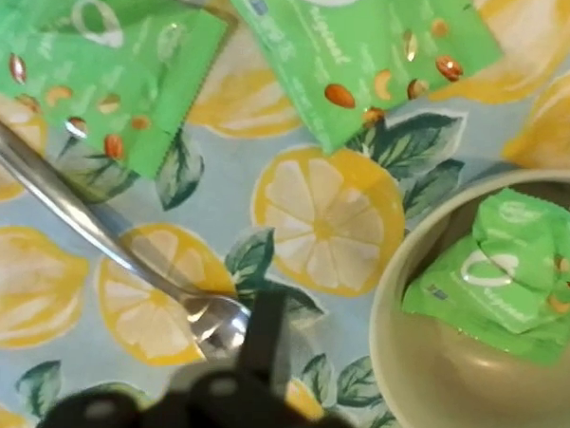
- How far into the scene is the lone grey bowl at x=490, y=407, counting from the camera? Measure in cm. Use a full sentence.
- In this image, the depth of the lone grey bowl at x=490, y=407 is roughly 33.4 centimeters.
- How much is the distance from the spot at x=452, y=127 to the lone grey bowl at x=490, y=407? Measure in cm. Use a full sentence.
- Taking depth into account, the spot at x=452, y=127 and the lone grey bowl at x=490, y=407 are 13.9 centimeters apart.
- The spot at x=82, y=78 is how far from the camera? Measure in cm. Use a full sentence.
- The distance from the camera to the spot at x=82, y=78 is 32.2 centimeters.
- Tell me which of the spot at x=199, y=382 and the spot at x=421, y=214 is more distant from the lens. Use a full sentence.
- Depth comparison of the spot at x=199, y=382 and the spot at x=421, y=214: the farther is the spot at x=421, y=214.
